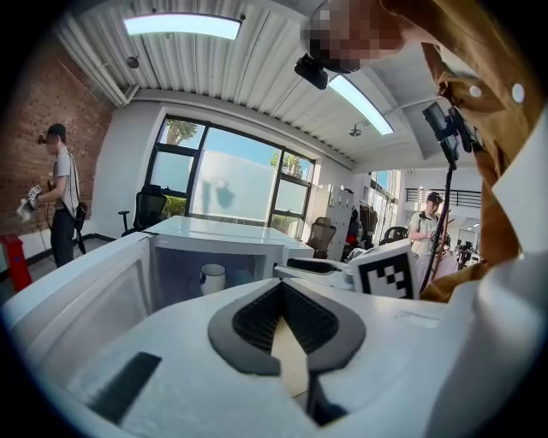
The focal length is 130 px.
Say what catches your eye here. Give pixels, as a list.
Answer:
- cup (211, 278)
- person (60, 201)

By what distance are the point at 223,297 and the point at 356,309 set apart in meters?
0.084

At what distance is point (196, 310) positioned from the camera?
0.193 ft

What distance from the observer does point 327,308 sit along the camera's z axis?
6.2 cm

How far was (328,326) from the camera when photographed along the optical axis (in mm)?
58

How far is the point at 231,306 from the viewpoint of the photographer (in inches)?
2.59

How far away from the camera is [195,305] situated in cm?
6.2

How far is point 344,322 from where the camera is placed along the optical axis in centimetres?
4.9

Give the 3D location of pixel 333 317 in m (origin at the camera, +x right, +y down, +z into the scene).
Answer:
(0.032, 0.055, 0.056)

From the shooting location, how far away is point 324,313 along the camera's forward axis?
0.204 ft

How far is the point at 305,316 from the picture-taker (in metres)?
0.075

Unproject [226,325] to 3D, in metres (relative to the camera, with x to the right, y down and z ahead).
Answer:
(-0.024, 0.054, 0.051)

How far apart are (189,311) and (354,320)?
90mm
